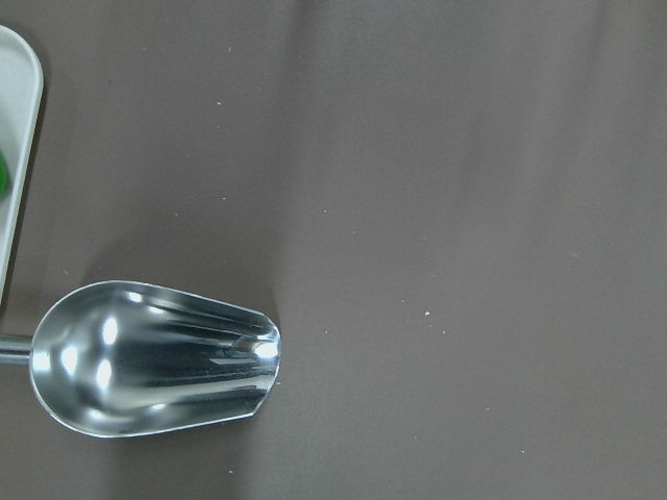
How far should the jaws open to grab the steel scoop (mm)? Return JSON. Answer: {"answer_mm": 97}
